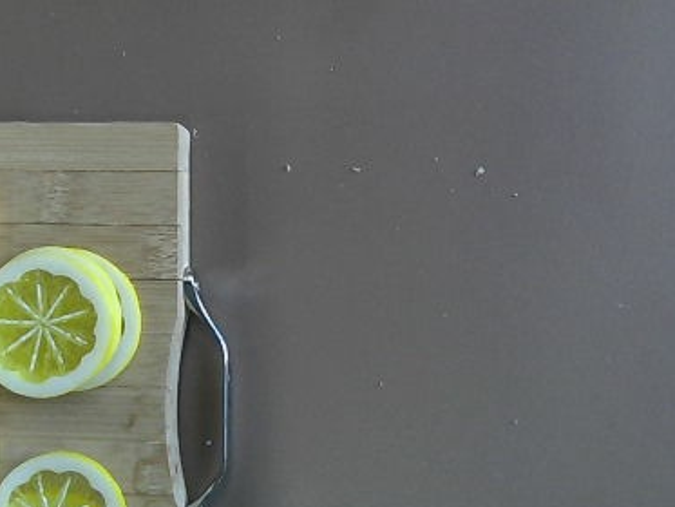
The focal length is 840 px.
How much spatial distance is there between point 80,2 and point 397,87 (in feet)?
0.468

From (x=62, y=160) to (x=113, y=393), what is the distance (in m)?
0.099

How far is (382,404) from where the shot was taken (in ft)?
1.165

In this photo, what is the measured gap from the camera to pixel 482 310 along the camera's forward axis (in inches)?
13.96

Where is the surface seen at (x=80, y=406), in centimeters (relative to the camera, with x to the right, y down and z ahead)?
(-10.7, 6.4, 34.4)

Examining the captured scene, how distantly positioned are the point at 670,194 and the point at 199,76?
205mm

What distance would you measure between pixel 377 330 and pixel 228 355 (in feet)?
0.212

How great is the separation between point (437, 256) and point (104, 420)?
15.6 centimetres

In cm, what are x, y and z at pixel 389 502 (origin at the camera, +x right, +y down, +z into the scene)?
(2.2, 10.6, 35.4)

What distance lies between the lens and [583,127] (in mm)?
355

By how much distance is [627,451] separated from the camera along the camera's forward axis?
350mm

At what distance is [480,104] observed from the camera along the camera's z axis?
1.170 feet

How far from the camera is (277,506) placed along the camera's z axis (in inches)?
14.00

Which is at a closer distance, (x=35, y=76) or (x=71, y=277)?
(x=71, y=277)

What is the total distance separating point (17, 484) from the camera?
336 millimetres

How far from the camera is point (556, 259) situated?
0.354 meters

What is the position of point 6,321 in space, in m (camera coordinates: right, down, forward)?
(-0.134, 0.027, 0.334)

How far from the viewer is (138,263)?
1.131 ft

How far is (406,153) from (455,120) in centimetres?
2.5
